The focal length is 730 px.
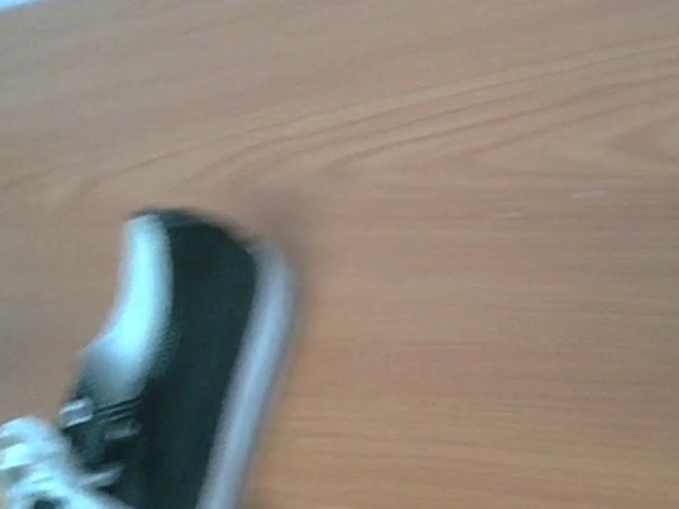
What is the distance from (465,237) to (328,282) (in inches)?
2.70

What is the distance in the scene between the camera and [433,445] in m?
0.28

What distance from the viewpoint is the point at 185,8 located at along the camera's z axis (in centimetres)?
53.1

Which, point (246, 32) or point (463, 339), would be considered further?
point (246, 32)

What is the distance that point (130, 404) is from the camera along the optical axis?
31.1cm

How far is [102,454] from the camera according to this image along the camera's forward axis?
0.973 feet

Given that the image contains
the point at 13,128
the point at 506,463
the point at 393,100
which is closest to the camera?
the point at 506,463

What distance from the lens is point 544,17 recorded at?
362 mm

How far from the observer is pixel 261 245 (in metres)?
0.34

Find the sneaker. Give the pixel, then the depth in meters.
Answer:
(182, 432), 0.300 meters

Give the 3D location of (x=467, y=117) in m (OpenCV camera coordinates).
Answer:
(0.063, -0.066, 0.353)

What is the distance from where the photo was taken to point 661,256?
26.9 centimetres

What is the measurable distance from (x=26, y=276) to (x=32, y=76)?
0.652 feet

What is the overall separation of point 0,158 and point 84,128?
3.04 inches

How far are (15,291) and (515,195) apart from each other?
0.31 m

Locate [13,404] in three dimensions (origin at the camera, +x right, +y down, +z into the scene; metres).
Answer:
(-0.173, 0.081, 0.407)

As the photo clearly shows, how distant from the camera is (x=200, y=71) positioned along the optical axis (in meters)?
0.48

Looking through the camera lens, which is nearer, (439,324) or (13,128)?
(439,324)
